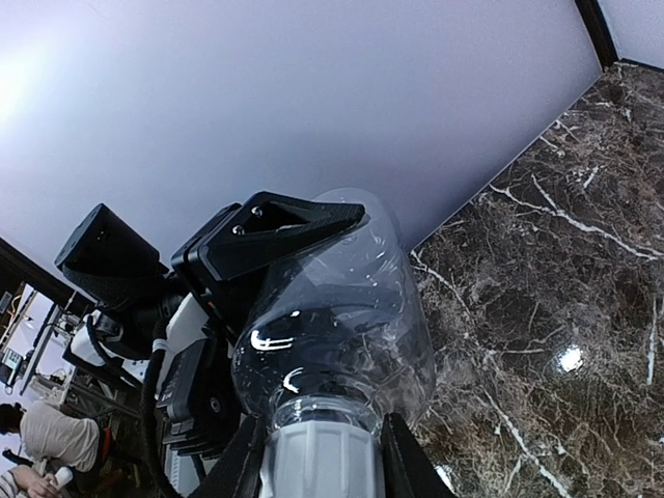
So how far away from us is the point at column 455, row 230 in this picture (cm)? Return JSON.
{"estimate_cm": 49.9}
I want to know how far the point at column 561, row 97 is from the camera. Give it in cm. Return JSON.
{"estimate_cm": 48.9}
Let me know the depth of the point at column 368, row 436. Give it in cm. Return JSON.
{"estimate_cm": 7.9}
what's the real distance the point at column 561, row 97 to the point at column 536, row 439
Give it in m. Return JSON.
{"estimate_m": 0.549}
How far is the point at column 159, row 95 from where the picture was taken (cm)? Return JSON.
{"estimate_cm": 40.6}
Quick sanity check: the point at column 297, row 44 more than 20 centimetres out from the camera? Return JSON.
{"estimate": true}
